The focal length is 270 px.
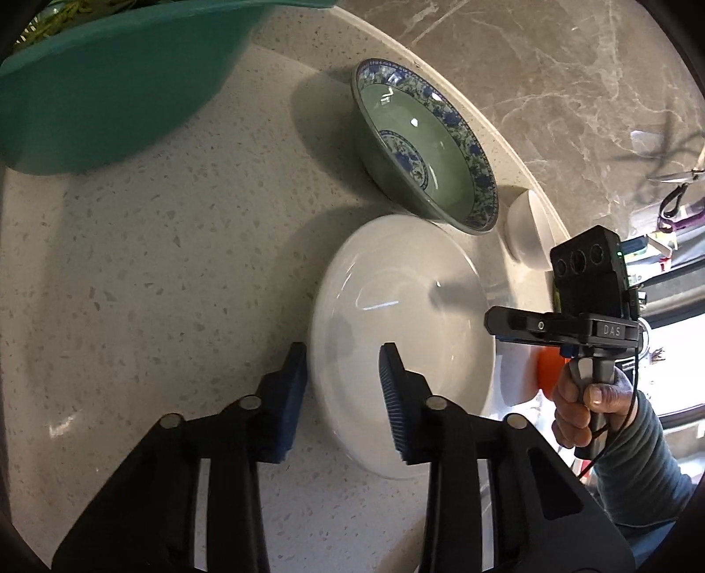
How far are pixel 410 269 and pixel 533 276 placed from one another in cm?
35.4

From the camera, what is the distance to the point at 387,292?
167 millimetres

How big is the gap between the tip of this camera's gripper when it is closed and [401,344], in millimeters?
52

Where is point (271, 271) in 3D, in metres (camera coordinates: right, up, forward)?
(-0.038, 0.007, 0.137)

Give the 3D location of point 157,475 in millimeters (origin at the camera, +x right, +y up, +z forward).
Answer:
(-47, -48, 43)

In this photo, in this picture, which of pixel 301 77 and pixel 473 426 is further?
pixel 301 77

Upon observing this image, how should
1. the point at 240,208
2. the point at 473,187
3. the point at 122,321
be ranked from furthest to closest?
1. the point at 473,187
2. the point at 240,208
3. the point at 122,321

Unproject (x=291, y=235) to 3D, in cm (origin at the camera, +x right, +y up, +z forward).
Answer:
(-3.0, 2.7, 14.8)

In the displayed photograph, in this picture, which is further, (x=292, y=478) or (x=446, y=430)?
(x=292, y=478)

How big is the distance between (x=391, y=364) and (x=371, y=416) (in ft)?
0.187

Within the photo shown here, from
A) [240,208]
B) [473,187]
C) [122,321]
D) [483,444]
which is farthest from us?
[473,187]

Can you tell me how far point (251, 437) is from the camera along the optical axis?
0.219 ft

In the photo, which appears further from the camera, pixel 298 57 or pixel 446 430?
pixel 298 57

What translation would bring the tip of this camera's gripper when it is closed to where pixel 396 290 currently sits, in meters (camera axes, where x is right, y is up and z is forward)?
(0.033, 0.031, 0.041)

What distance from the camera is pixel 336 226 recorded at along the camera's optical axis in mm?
167

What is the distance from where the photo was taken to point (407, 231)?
0.165 meters

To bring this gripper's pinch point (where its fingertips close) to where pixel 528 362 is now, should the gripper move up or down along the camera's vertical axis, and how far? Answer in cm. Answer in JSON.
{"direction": "down", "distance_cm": 7.5}

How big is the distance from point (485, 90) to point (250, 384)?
344mm

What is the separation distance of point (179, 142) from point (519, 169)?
407mm

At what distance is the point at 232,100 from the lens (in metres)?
0.141

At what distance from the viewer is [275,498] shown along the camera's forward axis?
0.348 feet

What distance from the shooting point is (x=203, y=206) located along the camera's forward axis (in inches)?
4.79

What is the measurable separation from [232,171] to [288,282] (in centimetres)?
7.1

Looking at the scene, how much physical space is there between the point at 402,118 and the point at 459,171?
74mm

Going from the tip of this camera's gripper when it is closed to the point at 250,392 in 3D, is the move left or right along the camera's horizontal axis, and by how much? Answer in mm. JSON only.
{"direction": "left", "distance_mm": 45}

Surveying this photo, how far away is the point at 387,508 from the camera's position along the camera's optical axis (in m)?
0.141

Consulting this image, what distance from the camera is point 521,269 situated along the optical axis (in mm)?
350
